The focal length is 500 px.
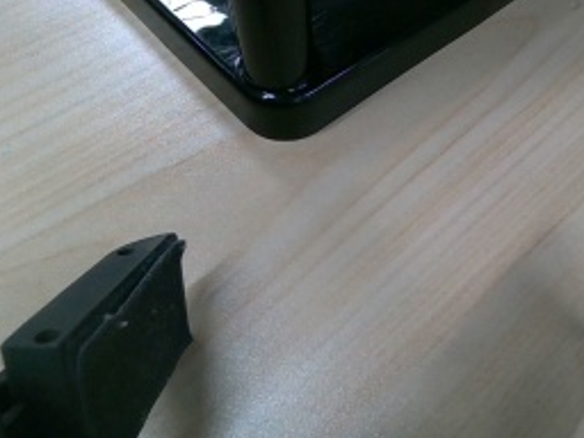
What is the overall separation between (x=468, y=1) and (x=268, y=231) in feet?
0.274

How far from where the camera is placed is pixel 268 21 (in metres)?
0.103

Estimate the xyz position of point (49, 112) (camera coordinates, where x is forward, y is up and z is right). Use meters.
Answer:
(0.135, 0.027, -0.062)

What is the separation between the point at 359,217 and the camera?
113mm

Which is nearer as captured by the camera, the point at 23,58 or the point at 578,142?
the point at 578,142

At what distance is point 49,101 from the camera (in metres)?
0.137

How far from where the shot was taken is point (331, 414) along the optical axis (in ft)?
0.307

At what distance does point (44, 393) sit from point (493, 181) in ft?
0.326

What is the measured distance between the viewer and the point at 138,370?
7.4 centimetres

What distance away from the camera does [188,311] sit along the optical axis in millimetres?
105

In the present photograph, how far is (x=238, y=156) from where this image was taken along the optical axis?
124 mm

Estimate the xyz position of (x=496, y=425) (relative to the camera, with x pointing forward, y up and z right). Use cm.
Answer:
(9.0, -3.9, 3.9)

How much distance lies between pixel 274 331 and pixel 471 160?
62 millimetres

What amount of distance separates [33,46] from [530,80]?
0.139m

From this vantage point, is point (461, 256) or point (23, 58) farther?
point (23, 58)

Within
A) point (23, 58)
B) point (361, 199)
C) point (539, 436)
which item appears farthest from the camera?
point (23, 58)

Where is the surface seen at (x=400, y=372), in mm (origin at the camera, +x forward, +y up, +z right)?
(96, -31, 22)

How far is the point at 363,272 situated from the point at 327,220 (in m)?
0.015

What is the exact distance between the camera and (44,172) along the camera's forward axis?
0.413 feet

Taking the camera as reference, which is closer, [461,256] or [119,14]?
[461,256]

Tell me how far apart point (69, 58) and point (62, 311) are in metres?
0.101

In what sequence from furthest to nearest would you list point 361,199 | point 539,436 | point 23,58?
1. point 23,58
2. point 361,199
3. point 539,436

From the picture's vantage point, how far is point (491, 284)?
103 mm
